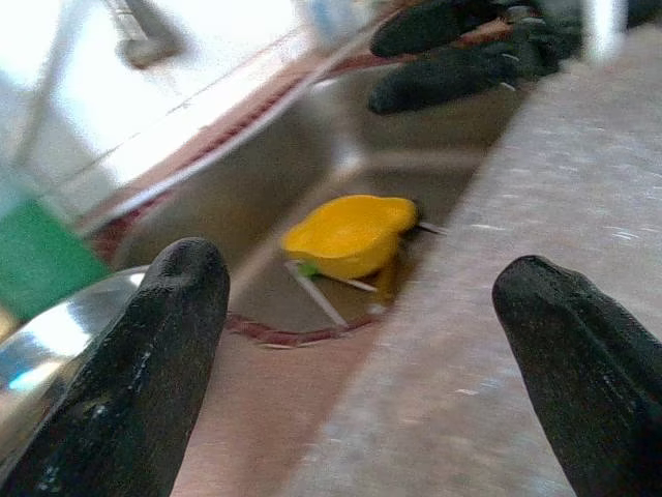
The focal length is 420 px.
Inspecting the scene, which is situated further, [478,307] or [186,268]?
[478,307]

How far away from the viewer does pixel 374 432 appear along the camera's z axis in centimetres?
13.8

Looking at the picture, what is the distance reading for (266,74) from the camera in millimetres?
609

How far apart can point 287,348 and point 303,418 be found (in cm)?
4.1

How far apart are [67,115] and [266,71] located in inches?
11.12

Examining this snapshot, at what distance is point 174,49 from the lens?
0.43 metres

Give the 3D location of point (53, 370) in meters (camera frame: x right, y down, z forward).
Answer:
(-0.160, 0.070, 0.236)

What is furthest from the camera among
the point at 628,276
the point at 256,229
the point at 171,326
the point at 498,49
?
the point at 256,229

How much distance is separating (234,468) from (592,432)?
0.14m

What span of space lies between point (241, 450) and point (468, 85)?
19.1 cm

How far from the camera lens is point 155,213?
0.41 m

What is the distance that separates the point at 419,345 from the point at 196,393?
9.6cm

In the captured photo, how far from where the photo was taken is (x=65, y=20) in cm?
40.8

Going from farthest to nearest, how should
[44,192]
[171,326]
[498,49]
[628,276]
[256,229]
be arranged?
1. [256,229]
2. [44,192]
3. [498,49]
4. [628,276]
5. [171,326]

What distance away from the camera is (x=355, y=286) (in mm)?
435

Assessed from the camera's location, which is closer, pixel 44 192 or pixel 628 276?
pixel 628 276

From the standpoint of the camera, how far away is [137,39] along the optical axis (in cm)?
42.9

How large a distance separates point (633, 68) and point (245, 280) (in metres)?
0.39

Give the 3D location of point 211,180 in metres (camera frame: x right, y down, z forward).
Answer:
(-0.134, -0.073, 0.455)

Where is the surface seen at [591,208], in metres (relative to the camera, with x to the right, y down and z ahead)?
(0.108, -0.016, 0.173)

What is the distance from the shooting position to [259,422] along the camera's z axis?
0.578 ft

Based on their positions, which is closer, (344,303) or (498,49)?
(498,49)

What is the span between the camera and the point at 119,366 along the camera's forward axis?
61mm
